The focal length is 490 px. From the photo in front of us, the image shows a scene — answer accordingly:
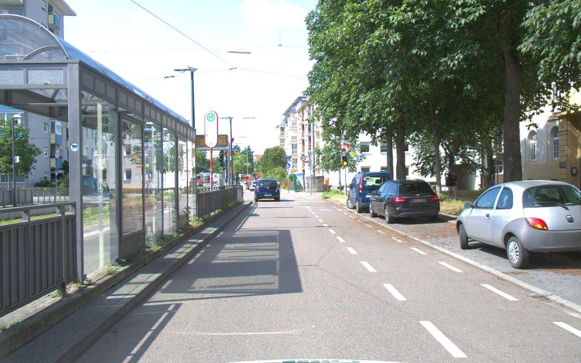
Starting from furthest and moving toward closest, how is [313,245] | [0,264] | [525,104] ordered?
1. [525,104]
2. [313,245]
3. [0,264]

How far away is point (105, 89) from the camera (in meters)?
6.59

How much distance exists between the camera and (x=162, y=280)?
714cm

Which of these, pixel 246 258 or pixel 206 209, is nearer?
pixel 246 258

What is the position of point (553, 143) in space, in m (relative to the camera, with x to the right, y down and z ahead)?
(19.31, -2.51, 36.55)

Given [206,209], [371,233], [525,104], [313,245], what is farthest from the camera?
[525,104]

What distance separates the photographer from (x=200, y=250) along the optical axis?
10574 mm

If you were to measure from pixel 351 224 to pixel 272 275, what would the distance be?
30.9 ft

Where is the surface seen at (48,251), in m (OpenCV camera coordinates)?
(-2.47, 0.70, 4.90)

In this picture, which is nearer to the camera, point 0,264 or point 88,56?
point 0,264

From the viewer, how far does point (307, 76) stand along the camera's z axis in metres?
29.2

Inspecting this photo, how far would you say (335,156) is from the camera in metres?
40.1

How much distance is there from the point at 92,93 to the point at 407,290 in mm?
4912

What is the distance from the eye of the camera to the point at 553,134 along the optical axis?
36.5m

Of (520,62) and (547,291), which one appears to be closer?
(547,291)

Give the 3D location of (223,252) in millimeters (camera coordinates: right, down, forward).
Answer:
(-1510, 1475, 10277)

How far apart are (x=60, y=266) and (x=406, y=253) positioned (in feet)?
23.4

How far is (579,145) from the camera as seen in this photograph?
33301mm

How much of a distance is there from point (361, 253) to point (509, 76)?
9923 millimetres

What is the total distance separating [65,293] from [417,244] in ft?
28.0

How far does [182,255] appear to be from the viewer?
914 centimetres

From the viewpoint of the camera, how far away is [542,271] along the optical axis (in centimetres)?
797

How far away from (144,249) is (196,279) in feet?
4.31
